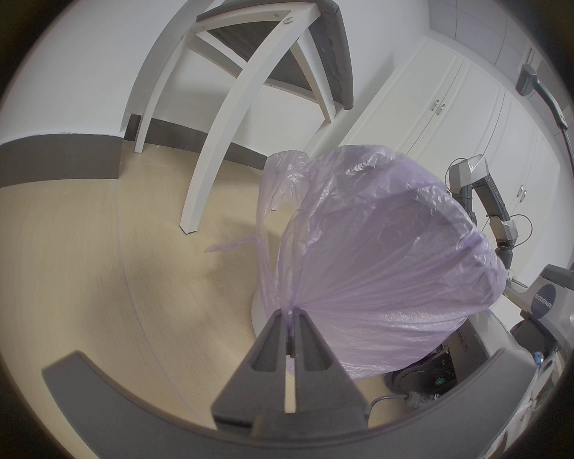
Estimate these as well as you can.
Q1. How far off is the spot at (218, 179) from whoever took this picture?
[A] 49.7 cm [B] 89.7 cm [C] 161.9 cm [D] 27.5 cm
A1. A

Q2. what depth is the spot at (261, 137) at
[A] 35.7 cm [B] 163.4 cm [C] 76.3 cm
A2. C

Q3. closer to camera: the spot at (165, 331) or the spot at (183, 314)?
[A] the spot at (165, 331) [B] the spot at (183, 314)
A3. A

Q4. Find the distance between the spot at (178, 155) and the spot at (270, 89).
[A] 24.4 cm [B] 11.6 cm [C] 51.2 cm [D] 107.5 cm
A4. C

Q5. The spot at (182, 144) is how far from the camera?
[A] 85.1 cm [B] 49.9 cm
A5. B

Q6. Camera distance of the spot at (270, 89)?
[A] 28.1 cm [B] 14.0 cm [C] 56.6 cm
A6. C

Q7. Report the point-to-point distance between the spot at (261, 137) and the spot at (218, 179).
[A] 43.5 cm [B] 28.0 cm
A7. A

